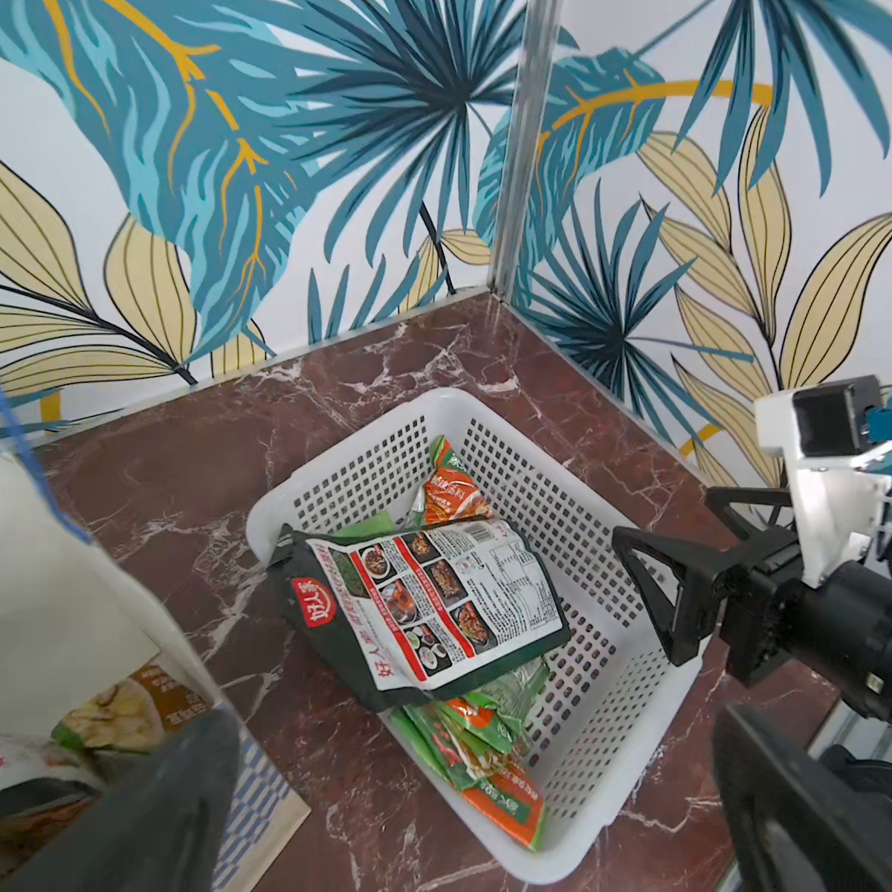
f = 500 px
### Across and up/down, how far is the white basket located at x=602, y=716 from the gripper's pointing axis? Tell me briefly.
It's 4.4 inches right and 12.0 inches down.

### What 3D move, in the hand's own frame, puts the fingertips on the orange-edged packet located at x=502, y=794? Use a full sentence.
0.7 inches right, 10.4 inches down and 5.5 inches forward to get there.

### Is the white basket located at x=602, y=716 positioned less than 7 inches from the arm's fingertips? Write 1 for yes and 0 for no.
0

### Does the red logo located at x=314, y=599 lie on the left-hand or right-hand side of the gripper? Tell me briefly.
left

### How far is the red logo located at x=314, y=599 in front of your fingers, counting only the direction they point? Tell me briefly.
8.8 inches ahead.

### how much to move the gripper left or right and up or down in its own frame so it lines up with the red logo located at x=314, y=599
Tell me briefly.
You'd move 4.7 inches left and 7.0 inches down.

